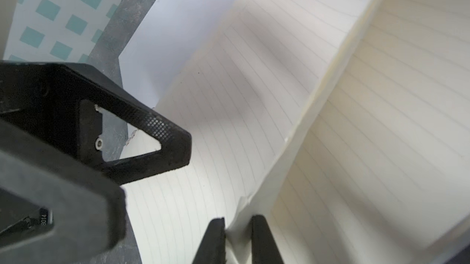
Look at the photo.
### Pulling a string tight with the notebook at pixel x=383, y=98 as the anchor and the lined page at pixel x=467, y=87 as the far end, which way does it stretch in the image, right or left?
Right.

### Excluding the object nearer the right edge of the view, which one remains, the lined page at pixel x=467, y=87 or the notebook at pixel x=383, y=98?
The notebook.

